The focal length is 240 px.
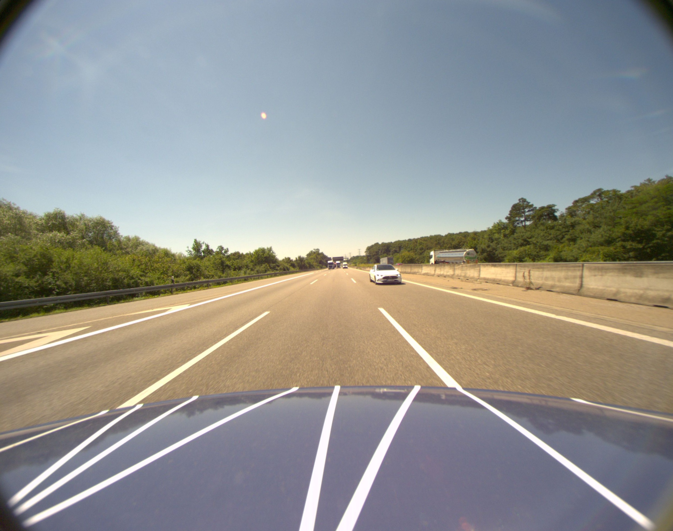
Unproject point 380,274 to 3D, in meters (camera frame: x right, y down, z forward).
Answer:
(3.63, 0.54, 20.09)

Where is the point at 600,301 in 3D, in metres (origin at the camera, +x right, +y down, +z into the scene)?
(8.61, 1.08, 7.73)

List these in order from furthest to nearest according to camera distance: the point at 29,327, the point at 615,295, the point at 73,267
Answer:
1. the point at 73,267
2. the point at 29,327
3. the point at 615,295

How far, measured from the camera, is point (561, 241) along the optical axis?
4545cm

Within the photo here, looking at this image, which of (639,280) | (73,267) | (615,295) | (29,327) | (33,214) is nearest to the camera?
(639,280)

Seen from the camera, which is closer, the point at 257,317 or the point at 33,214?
the point at 257,317

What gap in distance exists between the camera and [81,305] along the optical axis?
13.6 m

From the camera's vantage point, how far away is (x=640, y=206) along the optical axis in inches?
1201

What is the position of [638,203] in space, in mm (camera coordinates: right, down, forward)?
(40208, -8621, 31649)

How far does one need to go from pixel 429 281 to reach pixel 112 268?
854 inches

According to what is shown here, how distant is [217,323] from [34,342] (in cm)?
427

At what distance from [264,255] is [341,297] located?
157ft

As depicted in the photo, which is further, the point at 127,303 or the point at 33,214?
the point at 33,214

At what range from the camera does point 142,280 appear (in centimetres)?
1727

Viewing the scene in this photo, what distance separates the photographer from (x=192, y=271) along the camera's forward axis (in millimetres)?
25275

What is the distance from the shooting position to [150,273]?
68.8ft

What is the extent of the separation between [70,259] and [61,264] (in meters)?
0.77

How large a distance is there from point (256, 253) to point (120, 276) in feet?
118

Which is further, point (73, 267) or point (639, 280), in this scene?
point (73, 267)

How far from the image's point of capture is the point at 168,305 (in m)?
11.7

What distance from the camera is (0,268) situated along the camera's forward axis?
1216 centimetres

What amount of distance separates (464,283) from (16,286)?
24623 millimetres

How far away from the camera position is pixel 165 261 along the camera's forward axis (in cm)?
2528
